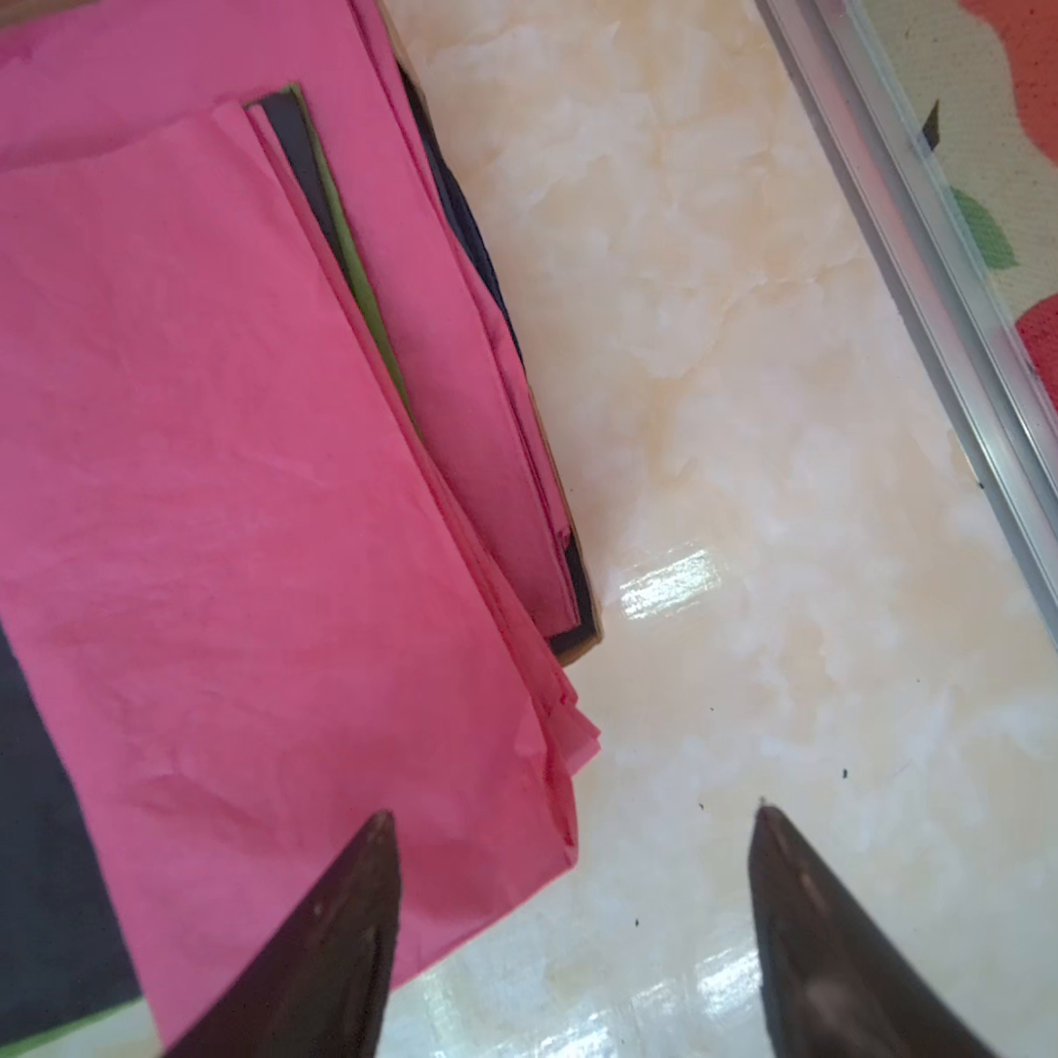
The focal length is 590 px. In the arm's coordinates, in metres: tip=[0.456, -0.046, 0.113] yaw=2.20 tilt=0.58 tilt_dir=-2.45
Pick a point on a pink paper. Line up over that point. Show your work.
Pink paper: pixel (195, 438)
Spot straight below the gripper: (579, 707)
Gap right in the image ≈ -0.082 m
Gap up in the image ≈ 0.069 m
Image right, in the arm's axes = (cos(yaw), sin(yaw)) = (cos(2.20), sin(2.20)) = (-0.589, 0.808)
Image up, in the arm's axes = (-sin(yaw), cos(yaw)) = (-0.808, -0.589)
Move = gap right × image right + gap up × image up = -0.082 × (-0.589, 0.808) + 0.069 × (-0.808, -0.589) = (-0.007, -0.107) m
Target = tip + move = (0.456, -0.046) + (-0.007, -0.107) = (0.449, -0.153) m
Distance to move = √((-0.007)² + (-0.107)²) = 0.107 m
Lined up already (within 0.02 m)? 0.107 ≥ 0.02, so no
